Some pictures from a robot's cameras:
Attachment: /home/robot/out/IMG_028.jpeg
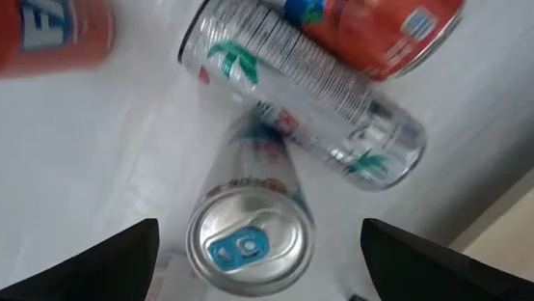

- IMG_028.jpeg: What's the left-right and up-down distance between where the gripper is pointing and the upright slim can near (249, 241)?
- 0.2 cm left and 1.3 cm down
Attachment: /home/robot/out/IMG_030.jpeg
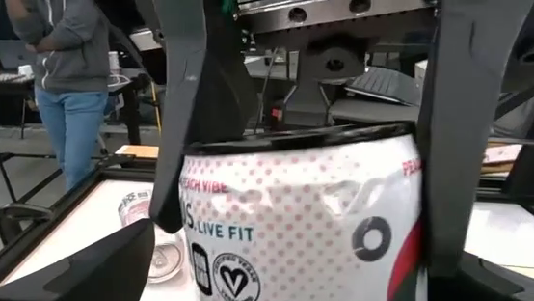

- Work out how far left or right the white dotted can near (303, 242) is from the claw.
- 0.5 cm right
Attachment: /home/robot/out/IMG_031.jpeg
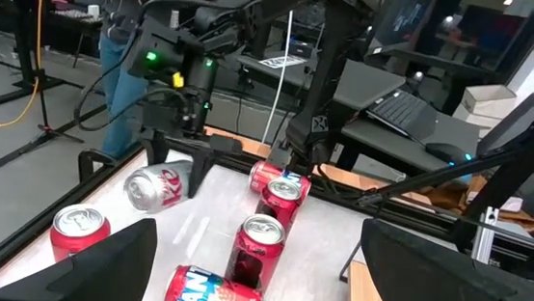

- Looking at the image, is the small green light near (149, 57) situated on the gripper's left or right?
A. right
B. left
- B
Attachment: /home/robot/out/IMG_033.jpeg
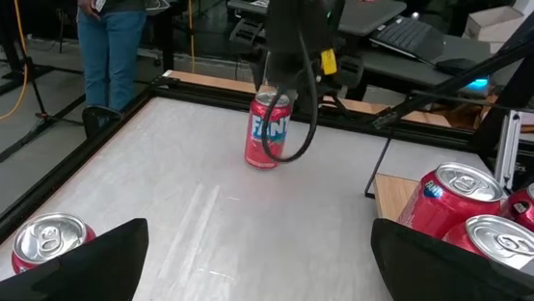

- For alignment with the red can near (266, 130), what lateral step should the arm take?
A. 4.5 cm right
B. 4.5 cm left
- A
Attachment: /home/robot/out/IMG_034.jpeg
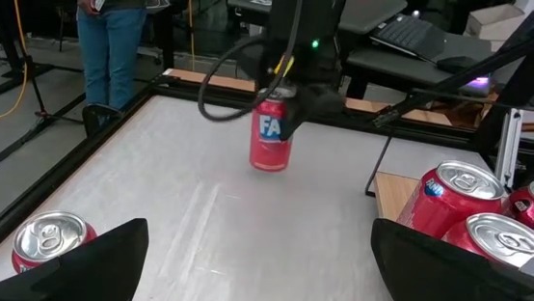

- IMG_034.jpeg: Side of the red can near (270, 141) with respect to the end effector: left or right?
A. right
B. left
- A
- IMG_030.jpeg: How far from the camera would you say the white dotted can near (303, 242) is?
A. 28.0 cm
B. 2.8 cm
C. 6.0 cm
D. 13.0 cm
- C
